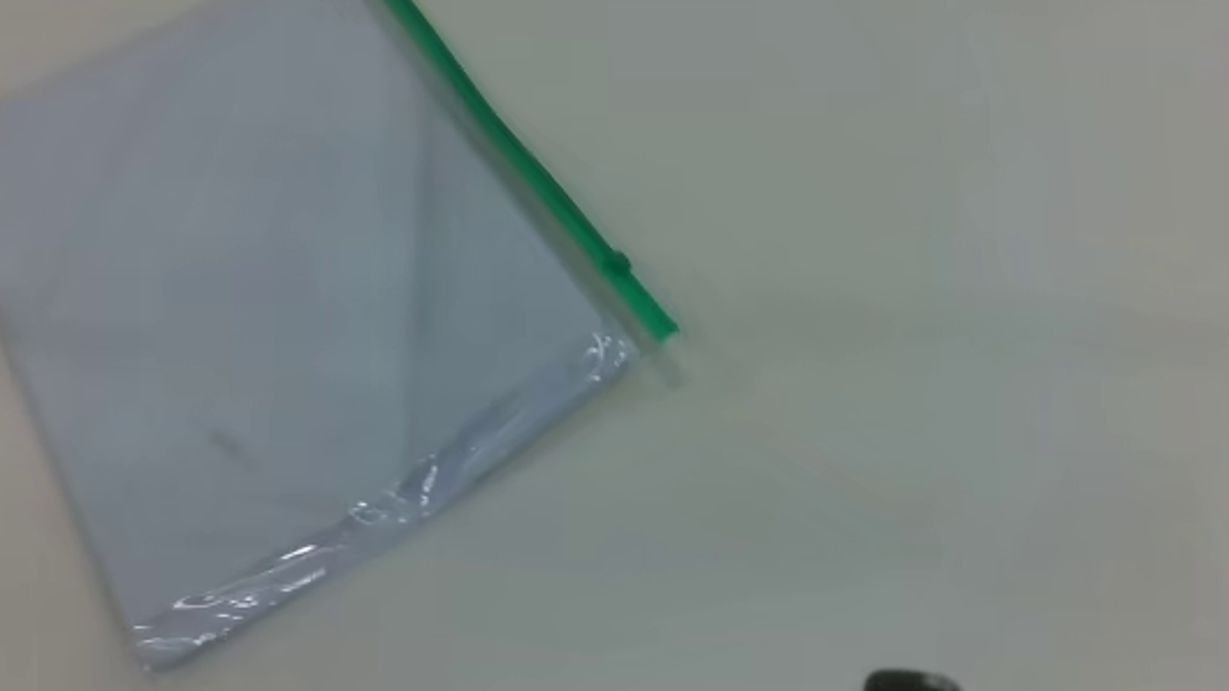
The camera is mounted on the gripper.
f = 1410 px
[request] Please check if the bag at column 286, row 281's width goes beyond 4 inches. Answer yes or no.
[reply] yes
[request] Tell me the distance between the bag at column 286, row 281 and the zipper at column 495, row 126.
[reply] 4.5 inches
